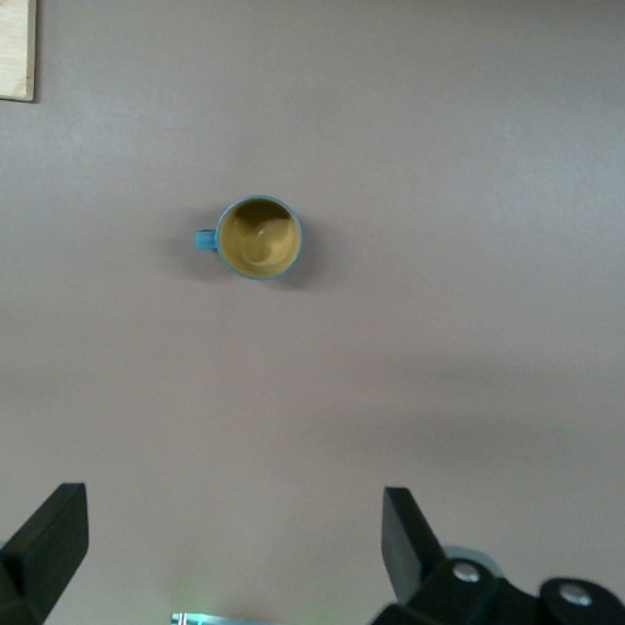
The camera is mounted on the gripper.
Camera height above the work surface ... 583 millimeters
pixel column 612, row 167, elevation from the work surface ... 0 millimeters
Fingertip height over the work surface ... 434 millimeters
